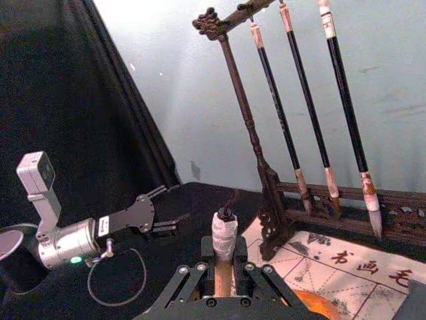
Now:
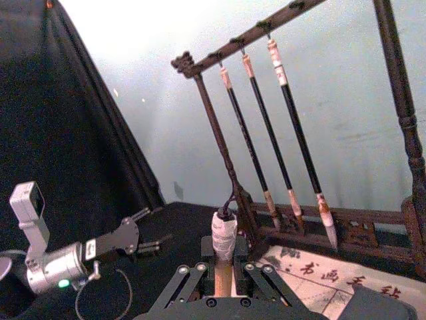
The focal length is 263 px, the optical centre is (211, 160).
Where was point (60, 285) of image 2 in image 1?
[73, 261]
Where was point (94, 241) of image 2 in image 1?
[107, 217]
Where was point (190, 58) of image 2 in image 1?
[214, 15]
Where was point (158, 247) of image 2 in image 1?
[174, 227]
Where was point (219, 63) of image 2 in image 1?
[250, 17]
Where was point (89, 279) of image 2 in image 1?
[102, 257]
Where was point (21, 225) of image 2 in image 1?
[30, 196]
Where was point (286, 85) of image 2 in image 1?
[334, 38]
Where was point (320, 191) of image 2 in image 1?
[366, 170]
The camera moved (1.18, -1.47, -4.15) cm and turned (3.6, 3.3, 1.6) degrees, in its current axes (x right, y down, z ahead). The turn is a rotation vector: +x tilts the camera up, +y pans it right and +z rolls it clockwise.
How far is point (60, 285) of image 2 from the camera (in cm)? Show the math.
Same point in image 1: (73, 261)
Lens distortion: small
Without the rotation = (73, 261) rotated by (-3.6, -3.3, -1.6) degrees = (52, 289)
Disparity in x = 52 - 60 = -8 px, too small to triangulate
Depth ≈ 40.7 cm
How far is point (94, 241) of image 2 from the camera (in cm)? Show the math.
Same point in image 1: (107, 217)
Lens distortion: small
Without the rotation = (107, 217) rotated by (-3.6, -3.3, -1.6) degrees = (89, 239)
Disparity in x = 89 - 94 = -5 px, too small to triangulate
Depth ≈ 44.3 cm
